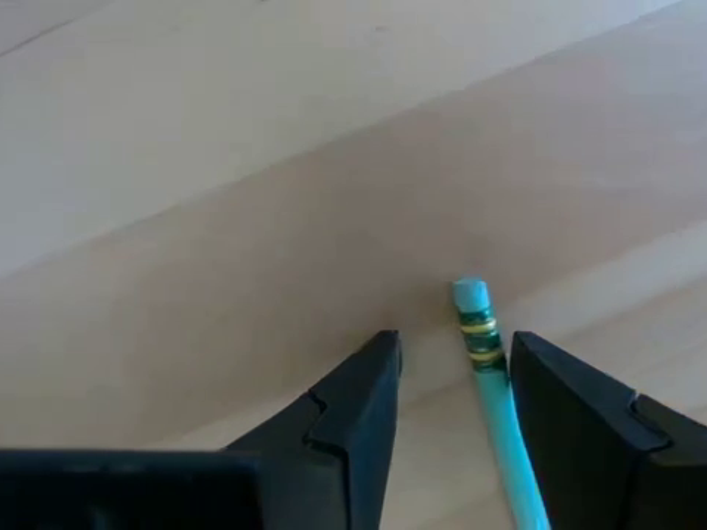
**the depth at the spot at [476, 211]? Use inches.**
About 3.6 in from the camera.

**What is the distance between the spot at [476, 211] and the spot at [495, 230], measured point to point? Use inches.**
~0.2 in

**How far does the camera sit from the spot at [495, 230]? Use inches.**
3.6 in.

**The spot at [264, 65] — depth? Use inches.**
Its depth is about 3.4 in.

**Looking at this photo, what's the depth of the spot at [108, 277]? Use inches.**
Looks like 3.7 in.

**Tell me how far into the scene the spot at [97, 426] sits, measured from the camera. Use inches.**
Roughly 4.0 in from the viewpoint.

